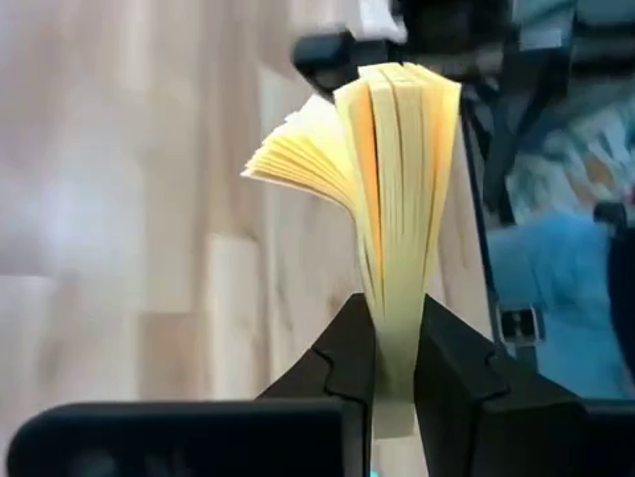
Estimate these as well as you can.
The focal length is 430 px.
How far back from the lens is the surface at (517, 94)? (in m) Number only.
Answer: 0.262
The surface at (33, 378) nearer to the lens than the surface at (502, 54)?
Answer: Yep
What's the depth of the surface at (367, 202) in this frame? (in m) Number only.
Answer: 0.082
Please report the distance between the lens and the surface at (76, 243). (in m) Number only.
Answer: 0.234
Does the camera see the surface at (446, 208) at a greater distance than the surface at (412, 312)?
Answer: Yep
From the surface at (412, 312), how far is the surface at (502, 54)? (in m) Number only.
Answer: 0.230
